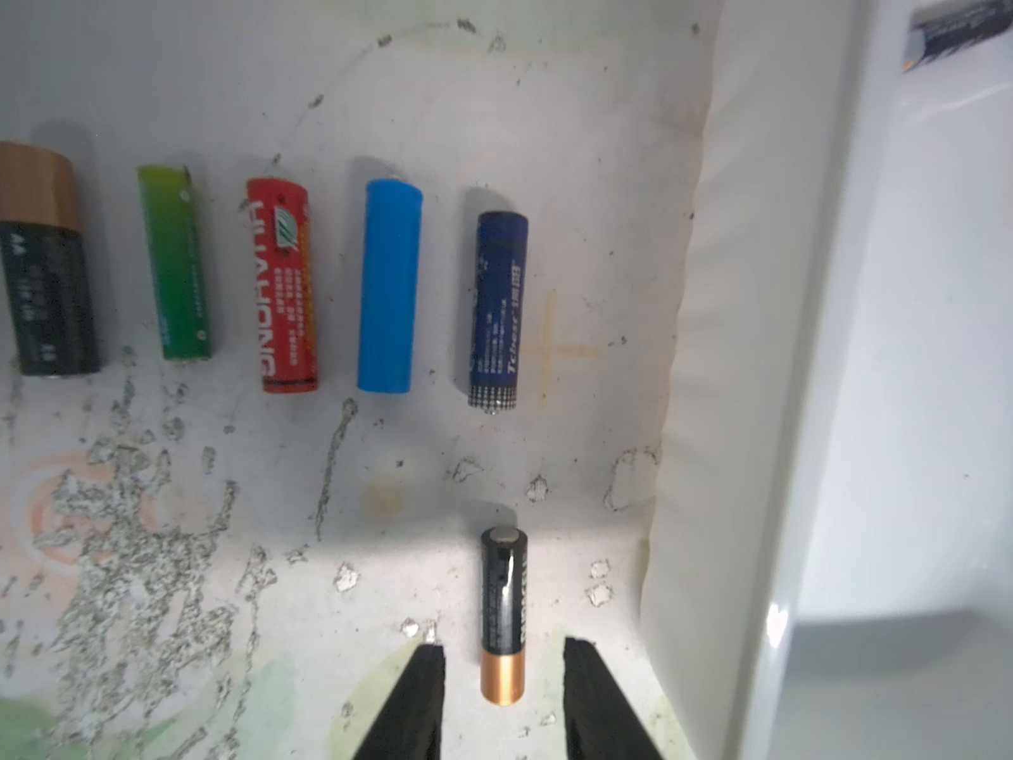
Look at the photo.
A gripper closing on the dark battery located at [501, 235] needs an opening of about 1.2 cm.
